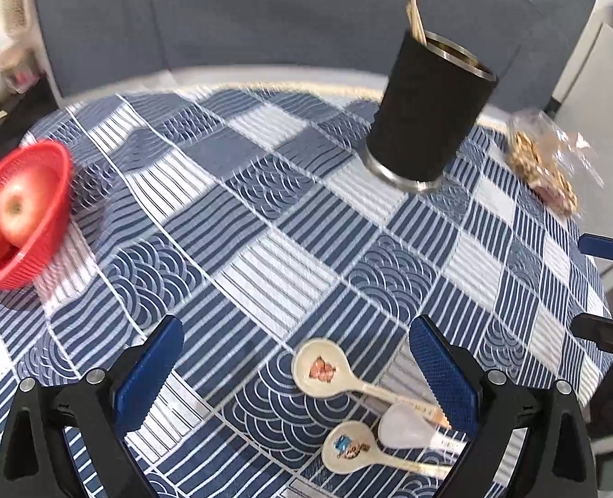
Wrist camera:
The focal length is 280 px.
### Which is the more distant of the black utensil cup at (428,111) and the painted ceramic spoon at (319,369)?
Probably the black utensil cup.

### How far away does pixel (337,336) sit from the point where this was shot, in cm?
21.2 centimetres or so.

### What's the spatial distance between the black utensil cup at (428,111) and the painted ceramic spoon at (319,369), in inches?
Straight line: 9.6 inches.

